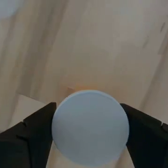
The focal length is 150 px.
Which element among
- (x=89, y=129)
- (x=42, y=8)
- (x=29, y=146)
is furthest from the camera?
(x=42, y=8)

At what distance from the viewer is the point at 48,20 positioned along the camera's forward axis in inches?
6.19

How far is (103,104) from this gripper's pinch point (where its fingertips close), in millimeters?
29

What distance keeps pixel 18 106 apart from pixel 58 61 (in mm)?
70

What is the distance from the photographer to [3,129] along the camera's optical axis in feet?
0.566

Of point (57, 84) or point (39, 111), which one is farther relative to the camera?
point (57, 84)

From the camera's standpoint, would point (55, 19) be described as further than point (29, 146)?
Yes

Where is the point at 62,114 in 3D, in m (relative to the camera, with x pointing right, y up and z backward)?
(-0.012, -0.017, -0.083)

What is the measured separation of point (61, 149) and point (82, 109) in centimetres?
2.6

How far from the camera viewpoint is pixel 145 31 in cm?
15.9

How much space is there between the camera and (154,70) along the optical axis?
0.537ft

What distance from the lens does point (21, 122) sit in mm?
72

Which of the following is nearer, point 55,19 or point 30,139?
point 30,139

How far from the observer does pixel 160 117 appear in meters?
0.170

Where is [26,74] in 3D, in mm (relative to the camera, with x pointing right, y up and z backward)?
(-63, 11, -164)

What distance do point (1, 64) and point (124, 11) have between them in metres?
0.143

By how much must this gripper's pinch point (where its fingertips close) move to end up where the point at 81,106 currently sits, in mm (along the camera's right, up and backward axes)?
(-6, 8, 27)

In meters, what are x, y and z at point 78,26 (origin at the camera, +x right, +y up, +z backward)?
(-0.006, 0.060, -0.158)

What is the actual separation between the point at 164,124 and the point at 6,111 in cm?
16.0

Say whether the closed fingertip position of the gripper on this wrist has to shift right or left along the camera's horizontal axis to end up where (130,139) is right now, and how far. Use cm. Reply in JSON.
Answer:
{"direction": "right", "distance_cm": 2.2}

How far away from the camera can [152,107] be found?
16.9 centimetres

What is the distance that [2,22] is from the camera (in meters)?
0.158

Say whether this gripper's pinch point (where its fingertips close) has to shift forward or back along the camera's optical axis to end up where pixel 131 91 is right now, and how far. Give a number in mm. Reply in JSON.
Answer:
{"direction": "forward", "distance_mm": 57}

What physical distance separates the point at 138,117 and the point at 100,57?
0.092m

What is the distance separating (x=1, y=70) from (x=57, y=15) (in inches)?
3.36

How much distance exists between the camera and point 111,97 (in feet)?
0.272

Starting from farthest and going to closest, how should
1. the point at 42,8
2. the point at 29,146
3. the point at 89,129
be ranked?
the point at 42,8
the point at 89,129
the point at 29,146
